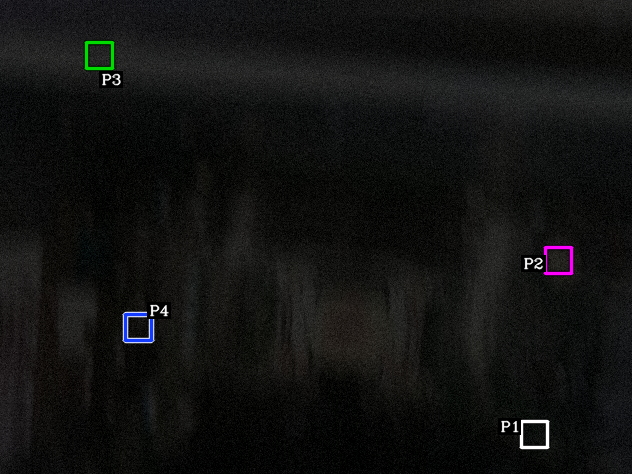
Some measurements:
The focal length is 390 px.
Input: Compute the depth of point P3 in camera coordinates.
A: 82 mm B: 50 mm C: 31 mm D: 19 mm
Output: A
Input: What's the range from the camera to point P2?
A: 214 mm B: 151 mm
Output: A
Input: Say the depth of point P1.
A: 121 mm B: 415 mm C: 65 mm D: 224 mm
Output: D
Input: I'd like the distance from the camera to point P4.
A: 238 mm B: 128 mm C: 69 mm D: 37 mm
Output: A
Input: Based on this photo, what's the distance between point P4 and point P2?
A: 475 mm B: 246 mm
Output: B
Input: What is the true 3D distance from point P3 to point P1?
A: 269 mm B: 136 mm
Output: A
